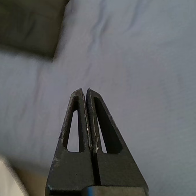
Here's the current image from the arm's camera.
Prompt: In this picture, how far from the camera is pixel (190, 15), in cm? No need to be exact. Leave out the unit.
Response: 37

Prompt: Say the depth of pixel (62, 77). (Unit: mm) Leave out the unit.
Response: 293

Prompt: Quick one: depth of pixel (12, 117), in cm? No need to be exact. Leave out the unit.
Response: 28

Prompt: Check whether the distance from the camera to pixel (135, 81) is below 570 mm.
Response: yes

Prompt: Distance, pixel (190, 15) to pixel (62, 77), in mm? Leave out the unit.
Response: 262

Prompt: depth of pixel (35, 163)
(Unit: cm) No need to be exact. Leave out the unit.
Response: 29

